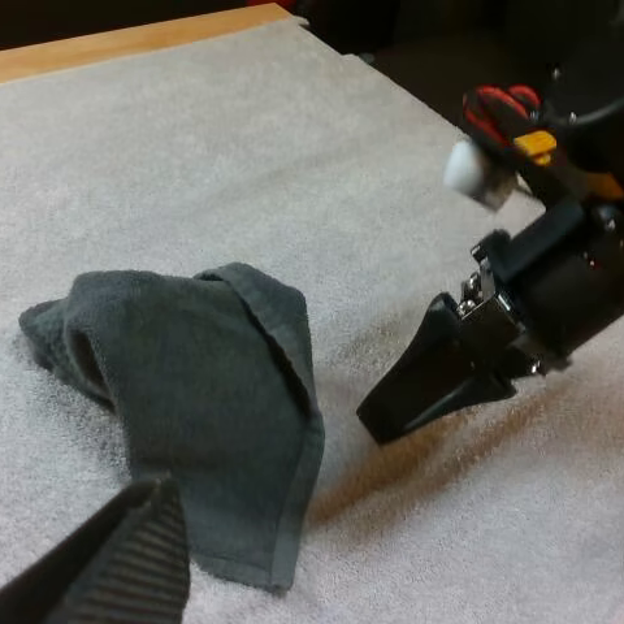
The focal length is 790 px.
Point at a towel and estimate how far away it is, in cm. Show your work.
Location: (200, 360)
Endpoints: (130, 471), (307, 330)
Size in the image = sqrt((307 - 130)^2 + (471 - 330)^2) = 226 px
Real size ≈ 12.2 cm
Distance from the camera = focal length * real size / size in the image = 790 * 12.2 / 226 = 42.6 cm
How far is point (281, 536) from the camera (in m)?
0.443
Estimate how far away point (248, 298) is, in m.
0.432
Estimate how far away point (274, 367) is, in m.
0.444
